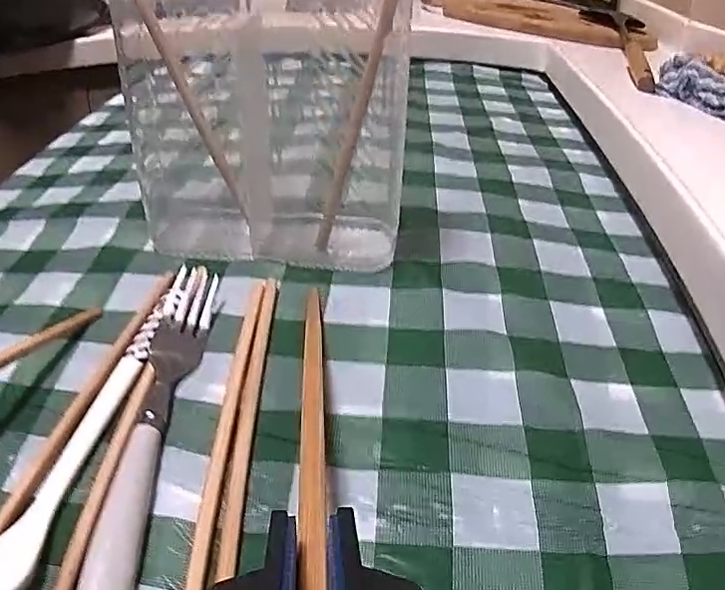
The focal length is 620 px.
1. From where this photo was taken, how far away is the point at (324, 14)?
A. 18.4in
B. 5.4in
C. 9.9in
C. 9.9in
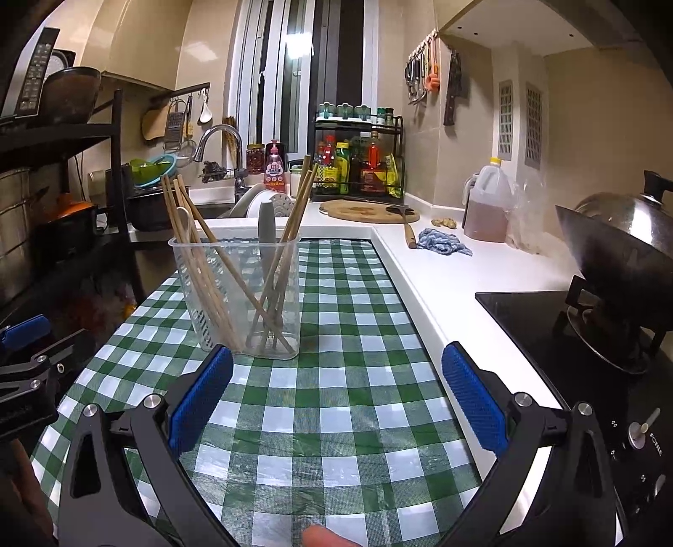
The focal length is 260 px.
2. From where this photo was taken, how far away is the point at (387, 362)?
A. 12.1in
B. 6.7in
A. 12.1in
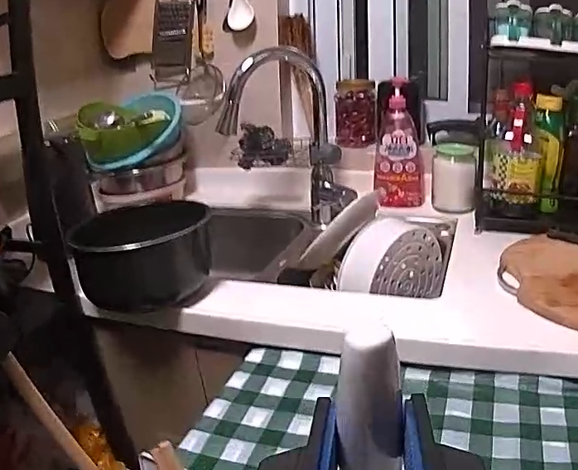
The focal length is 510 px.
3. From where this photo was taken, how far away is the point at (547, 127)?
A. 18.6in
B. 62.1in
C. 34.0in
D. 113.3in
C. 34.0in
